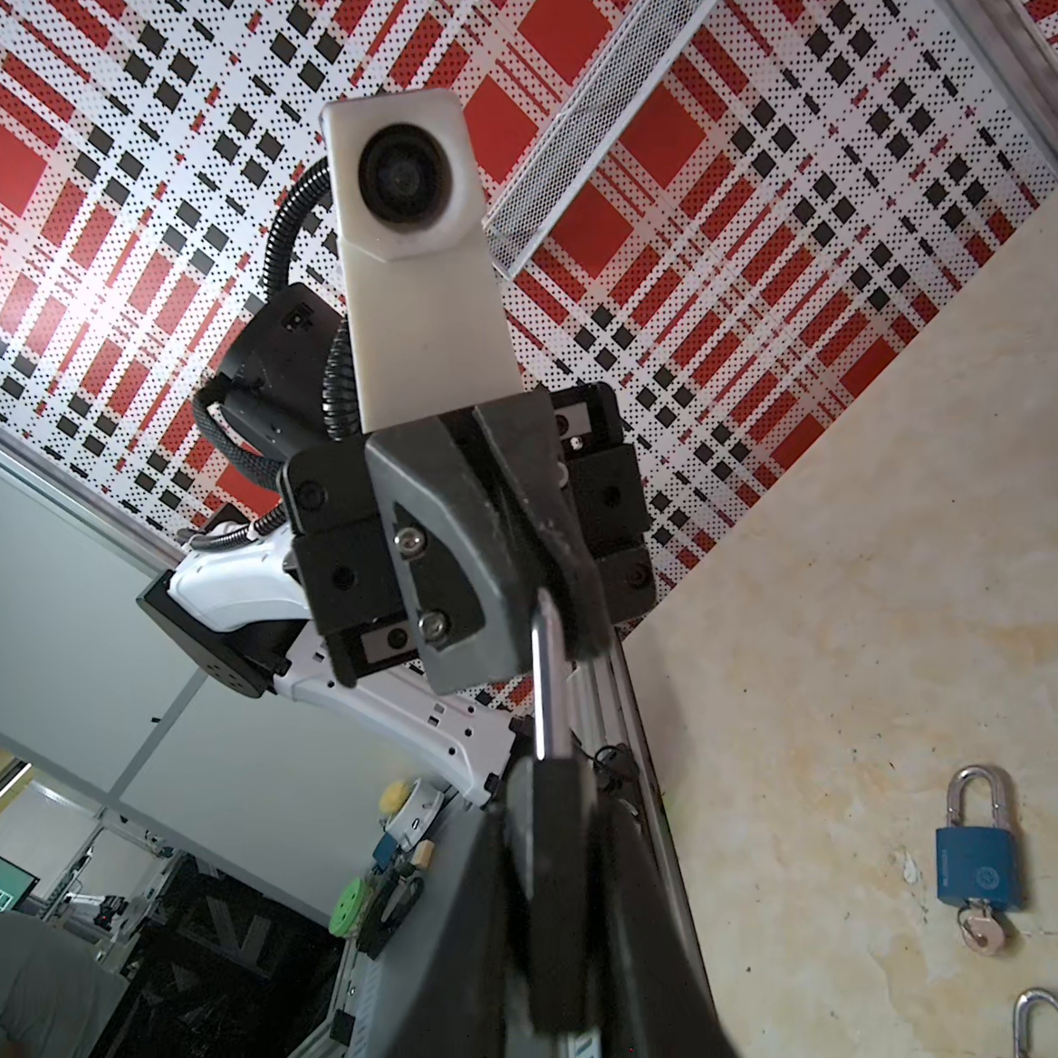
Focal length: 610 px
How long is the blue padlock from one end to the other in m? 0.074 m.
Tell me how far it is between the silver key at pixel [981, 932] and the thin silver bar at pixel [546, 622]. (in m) 0.355 m.
